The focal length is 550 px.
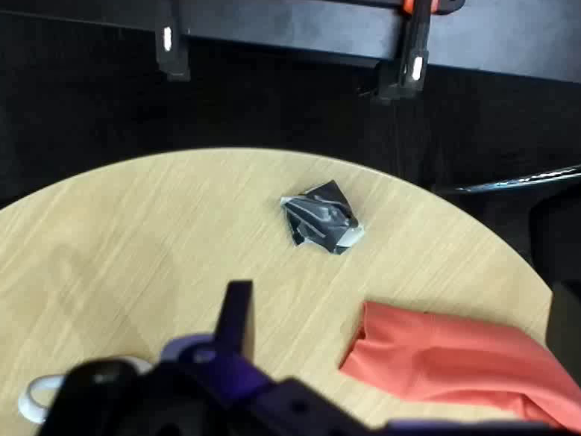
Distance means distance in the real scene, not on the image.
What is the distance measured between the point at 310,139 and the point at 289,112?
0.084 meters

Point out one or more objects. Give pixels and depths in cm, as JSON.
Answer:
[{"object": "coral-red cloth sleeve", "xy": [449, 357], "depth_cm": 58.2}, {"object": "crumpled glossy black wrapper", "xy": [326, 219], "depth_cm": 54.0}]

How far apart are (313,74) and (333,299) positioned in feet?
2.851

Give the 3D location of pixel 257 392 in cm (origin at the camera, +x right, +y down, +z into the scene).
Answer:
(-0.6, 3.1, 9.6)

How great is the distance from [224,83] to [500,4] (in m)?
0.867

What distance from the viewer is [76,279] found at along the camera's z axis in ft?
1.801

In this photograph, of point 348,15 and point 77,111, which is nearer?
point 348,15

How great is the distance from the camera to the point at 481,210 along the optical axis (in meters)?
1.439

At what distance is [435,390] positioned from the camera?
0.579m

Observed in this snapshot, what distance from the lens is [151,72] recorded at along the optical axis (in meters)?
1.292

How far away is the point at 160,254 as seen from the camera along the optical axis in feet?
1.820

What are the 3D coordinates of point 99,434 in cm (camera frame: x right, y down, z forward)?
(-3.2, 3.6, 9.0)

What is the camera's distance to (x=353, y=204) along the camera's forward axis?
1.860 ft

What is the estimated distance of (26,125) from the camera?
50.30 inches

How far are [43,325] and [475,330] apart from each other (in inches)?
17.79

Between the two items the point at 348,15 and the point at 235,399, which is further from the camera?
the point at 348,15

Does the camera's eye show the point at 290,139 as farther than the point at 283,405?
Yes

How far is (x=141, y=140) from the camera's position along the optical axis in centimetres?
131.4
